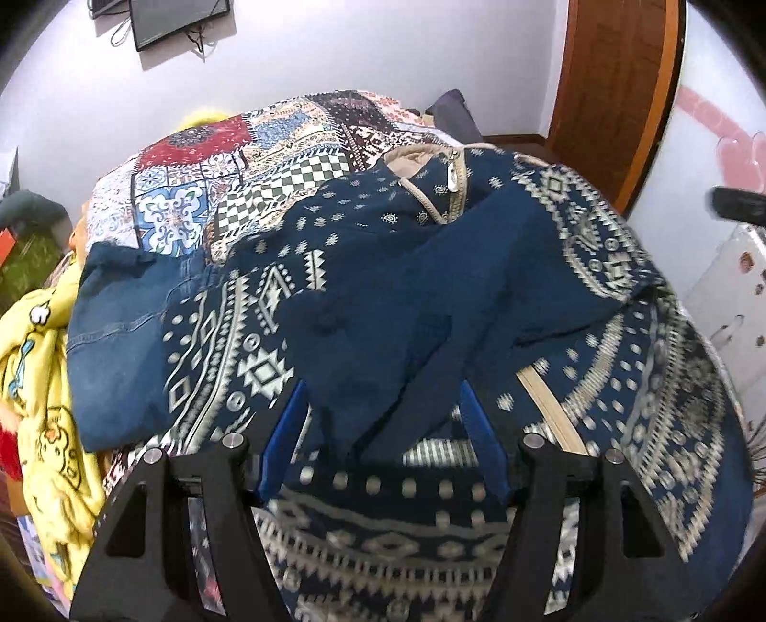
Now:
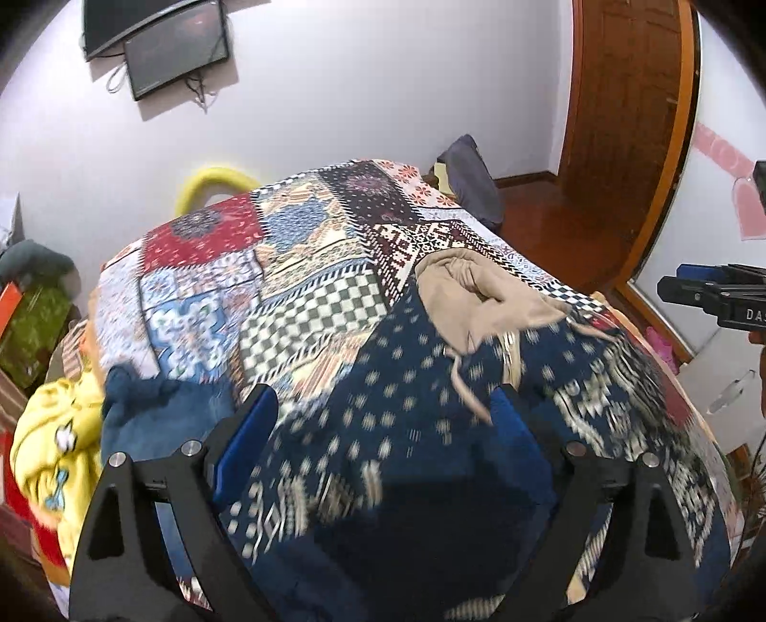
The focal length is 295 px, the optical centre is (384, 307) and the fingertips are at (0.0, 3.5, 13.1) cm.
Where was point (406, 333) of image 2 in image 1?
[366, 176]
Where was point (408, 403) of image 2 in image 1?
[359, 206]
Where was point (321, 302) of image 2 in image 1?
[295, 173]
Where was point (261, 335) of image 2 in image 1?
[237, 202]
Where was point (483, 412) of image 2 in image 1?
[430, 205]
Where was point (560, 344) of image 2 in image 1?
[508, 165]
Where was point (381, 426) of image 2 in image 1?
[330, 221]
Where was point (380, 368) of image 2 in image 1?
[338, 191]
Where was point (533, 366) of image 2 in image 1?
[480, 175]
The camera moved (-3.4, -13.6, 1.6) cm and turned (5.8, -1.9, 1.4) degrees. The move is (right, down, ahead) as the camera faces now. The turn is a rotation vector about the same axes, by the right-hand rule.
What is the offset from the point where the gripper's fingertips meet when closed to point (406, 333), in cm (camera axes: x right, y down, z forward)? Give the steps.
Same point in image 1: (366, 176)
Lens distortion: too large to triangulate
Depth by eye ~ 29.1 cm
Right of the camera = (x - centre x) * depth / focal length = (406 - 384) * 29.1 / 295 = 2.2 cm
Down from the camera = (y - centre y) * depth / focal length = (333 - 307) * 29.1 / 295 = 2.6 cm
Offset = (right, down, depth) - fingertips = (2.2, 2.6, 29.1) - (0.0, 3.5, 13.1) = (2.2, -0.9, 16.0) cm
Between the fingers? no
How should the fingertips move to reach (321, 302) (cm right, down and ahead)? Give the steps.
Same point in image 1: (295, 173)
Lens distortion: too large to triangulate
Depth by eye ~ 36.3 cm
Right of the camera ~ -7.9 cm
Down from the camera ~ -0.7 cm
Offset = (right, down, depth) - fingertips = (-7.9, -0.7, 36.3) - (0.0, 3.5, 13.1) = (-7.9, -4.2, 23.2) cm
Between the fingers? no
